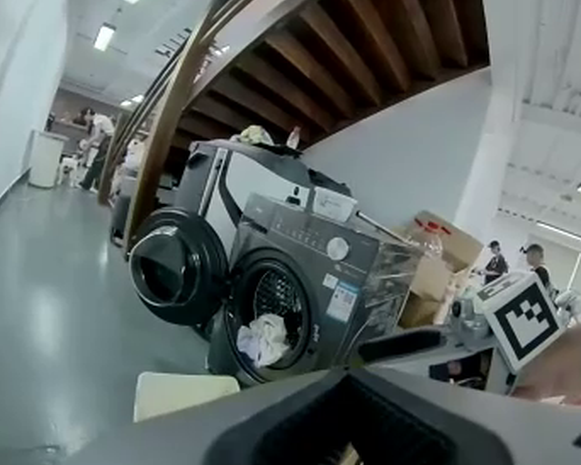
**Question:** At what distance from the camera does the surface at (141, 53) appear? [centimeters]
**Answer:** Approx. 380 centimetres.

**Question:** How much farther into the scene does the surface at (371, 11) lie than the surface at (379, 257)? [centimeters]
**Answer:** Approx. 62 centimetres.

**Question:** How far is the surface at (129, 302) away from the surface at (141, 53)? [centimeters]
**Answer:** Approx. 454 centimetres.

